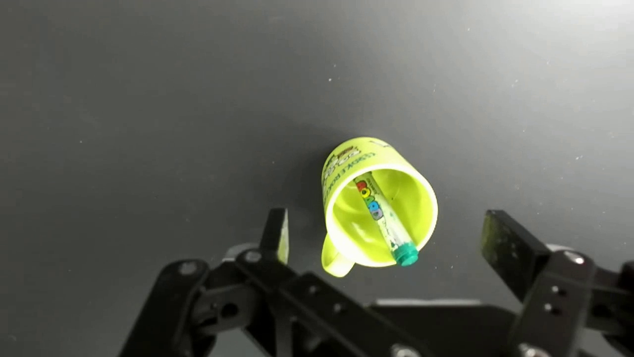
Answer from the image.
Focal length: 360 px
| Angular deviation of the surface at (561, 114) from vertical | 90 deg |
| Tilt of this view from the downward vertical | 19 deg |
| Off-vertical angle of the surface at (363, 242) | 6 deg |
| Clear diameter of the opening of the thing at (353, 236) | 3.1 inches |
